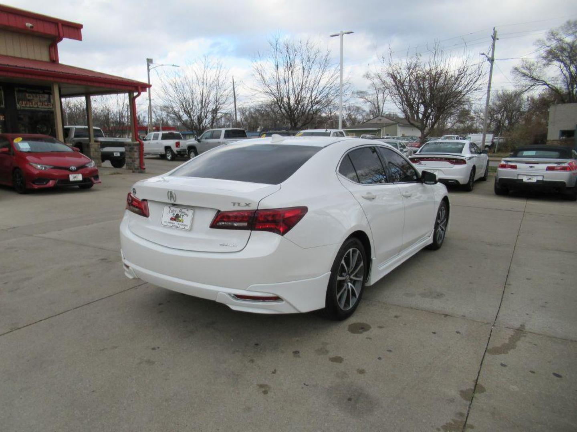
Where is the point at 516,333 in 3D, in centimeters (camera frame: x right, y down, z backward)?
(183, 95, -341)

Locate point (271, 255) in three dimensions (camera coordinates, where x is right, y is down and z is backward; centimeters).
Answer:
(-12, 26, -287)

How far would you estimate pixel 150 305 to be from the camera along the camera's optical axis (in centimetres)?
395

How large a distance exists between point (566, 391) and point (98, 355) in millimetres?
3145

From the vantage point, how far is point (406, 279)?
15.4 feet

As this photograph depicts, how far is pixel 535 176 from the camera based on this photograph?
10.7 m

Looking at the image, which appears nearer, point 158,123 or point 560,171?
point 560,171

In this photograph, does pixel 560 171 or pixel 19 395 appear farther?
pixel 560 171

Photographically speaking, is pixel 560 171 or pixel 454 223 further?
pixel 560 171

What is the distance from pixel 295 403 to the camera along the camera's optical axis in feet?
8.38

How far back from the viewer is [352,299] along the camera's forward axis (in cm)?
371

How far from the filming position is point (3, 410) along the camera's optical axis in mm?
2469

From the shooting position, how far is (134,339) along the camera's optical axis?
331cm

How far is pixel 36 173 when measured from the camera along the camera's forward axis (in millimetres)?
10031

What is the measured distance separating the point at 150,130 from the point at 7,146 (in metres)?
28.2

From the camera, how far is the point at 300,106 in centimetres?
2556

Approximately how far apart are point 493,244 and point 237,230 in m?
4.77

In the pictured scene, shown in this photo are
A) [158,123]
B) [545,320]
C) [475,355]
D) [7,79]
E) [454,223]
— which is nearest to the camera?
[475,355]

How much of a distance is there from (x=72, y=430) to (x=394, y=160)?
152 inches

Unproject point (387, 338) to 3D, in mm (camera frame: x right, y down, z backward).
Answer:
(775, 960, -3316)

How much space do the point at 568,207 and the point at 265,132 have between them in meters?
15.8

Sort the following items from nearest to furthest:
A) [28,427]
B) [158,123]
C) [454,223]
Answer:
1. [28,427]
2. [454,223]
3. [158,123]

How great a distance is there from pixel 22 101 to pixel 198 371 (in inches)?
613
